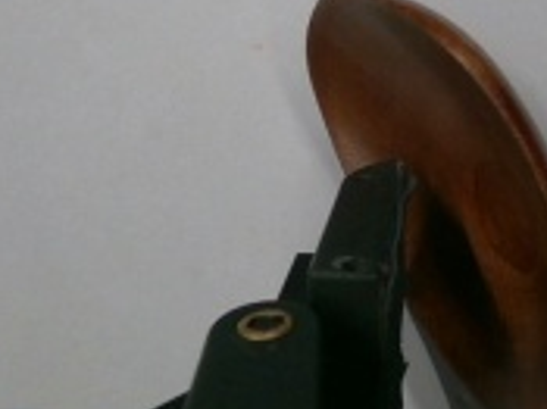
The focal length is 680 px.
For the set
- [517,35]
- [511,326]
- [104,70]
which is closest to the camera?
[511,326]

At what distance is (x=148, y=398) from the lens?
0.12 m

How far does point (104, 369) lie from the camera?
0.12m

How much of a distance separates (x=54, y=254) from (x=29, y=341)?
1.5cm

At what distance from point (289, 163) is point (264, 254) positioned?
0.055 feet

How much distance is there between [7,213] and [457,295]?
9.1 centimetres

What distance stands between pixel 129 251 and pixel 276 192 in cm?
2.7

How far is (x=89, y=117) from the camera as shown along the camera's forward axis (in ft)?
0.46

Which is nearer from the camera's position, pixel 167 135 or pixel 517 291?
pixel 517 291

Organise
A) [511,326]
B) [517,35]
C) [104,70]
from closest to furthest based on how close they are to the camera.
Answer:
[511,326] → [517,35] → [104,70]

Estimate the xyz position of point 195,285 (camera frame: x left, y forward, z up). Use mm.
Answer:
(12, 122, -14)

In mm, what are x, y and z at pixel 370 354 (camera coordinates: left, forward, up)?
(-9, 63, -14)

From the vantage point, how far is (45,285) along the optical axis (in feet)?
0.43

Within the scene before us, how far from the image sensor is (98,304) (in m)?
0.13

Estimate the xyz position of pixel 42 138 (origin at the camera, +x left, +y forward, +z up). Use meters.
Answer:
(0.042, 0.140, 0.013)

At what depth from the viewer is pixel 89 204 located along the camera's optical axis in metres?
0.13

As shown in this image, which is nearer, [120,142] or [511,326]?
[511,326]

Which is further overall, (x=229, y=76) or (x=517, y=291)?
(x=229, y=76)

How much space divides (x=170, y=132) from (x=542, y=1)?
0.07 meters

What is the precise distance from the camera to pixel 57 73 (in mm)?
144

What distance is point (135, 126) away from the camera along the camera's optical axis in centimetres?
13.5

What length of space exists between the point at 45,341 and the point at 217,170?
1.58 inches

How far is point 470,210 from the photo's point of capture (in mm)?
78
